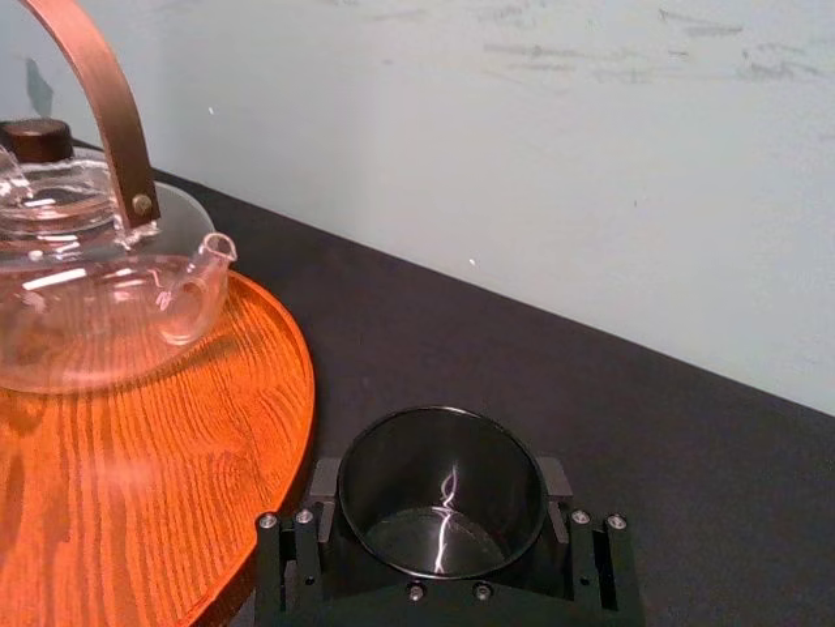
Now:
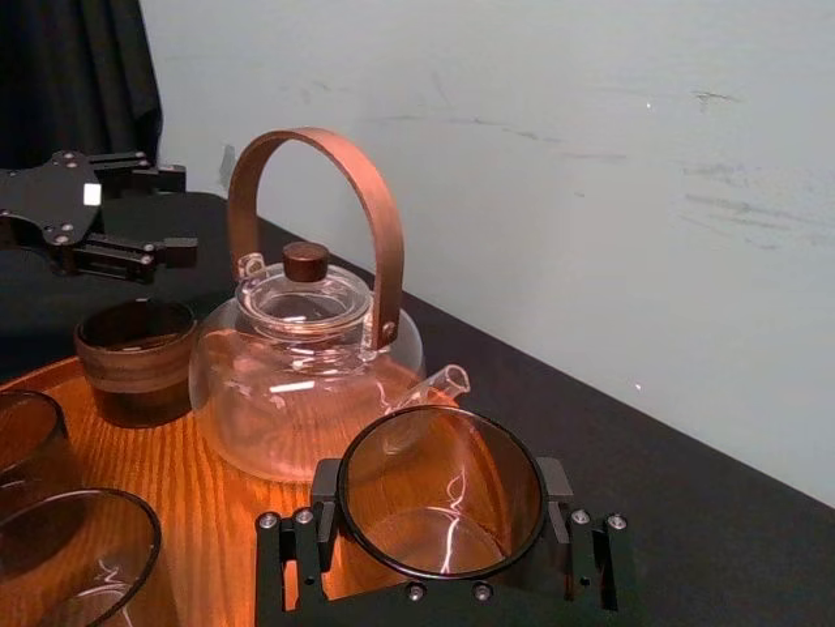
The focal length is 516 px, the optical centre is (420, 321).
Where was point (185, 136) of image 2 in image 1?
out of view
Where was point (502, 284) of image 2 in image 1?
[333, 175]
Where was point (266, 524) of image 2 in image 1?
on the gripper
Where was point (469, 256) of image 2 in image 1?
[297, 151]
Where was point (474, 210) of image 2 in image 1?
[292, 98]
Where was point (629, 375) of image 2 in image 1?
[462, 251]
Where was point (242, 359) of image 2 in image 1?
out of view
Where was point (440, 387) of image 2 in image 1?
[206, 259]
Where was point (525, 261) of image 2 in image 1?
[349, 147]
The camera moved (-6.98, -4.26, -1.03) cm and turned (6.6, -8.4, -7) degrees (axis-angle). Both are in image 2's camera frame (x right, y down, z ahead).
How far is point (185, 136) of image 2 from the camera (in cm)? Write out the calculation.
In image 1: out of view, so can't triangulate
Depth: about 83.1 cm
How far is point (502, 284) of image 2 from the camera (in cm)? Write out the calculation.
In image 1: (333, 175)
Lens distortion: small
With the camera's turn undone = (333, 175) rotated by (-6.6, 8.4, 7) degrees = (425, 234)
Parallax in x = 425 - 502 = -77 px
Pixels from centre = 425 - 420 = 5 px
Depth = (focal length * move right - pixels from centre * move ahead) / parallax = (516 * (-6.98) - 5 * (-1.03)) / (-77) = (-3601.68 - (-5.15)) / (-77) = -3596.53 / (-77) = 46.7 cm
